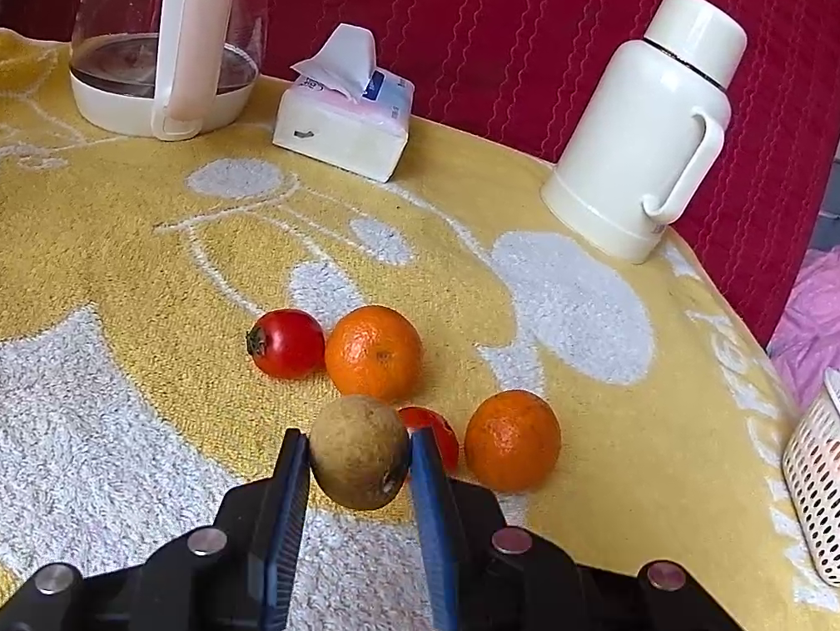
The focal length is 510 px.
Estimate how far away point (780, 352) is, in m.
1.009
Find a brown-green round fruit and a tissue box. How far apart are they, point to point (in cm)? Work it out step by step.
Brown-green round fruit: at (356, 438), depth ≈ 11.6 cm
Tissue box: at (361, 137), depth ≈ 34.8 cm
Difference in the image plane ≈ 15.3 cm
Depth difference = 34.8 − 11.6 = 23.2 cm
Total distance = √(difference in the image plane² + depth difference²) = √(15.3² + 23.2²) = 27.8 cm
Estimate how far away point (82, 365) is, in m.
0.178
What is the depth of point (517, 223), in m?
0.390
